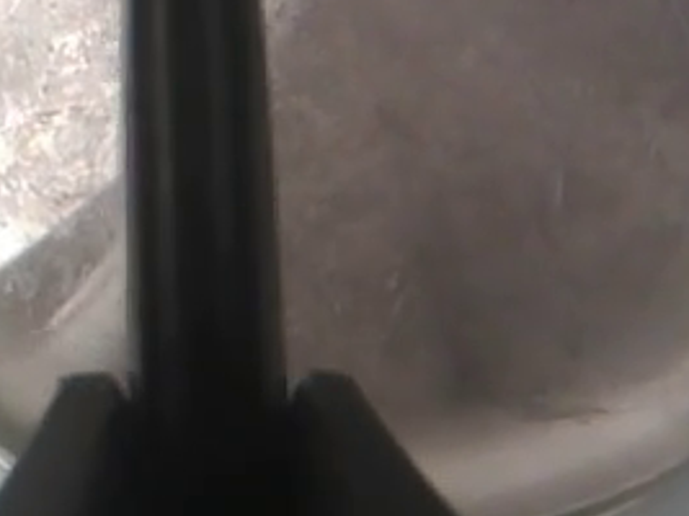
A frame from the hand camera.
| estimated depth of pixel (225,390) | 111 millimetres |
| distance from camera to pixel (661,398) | 243 millimetres |
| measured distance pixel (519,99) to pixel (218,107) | 148 millimetres |
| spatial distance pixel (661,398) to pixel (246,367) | 147 millimetres |
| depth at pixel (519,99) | 258 millimetres |
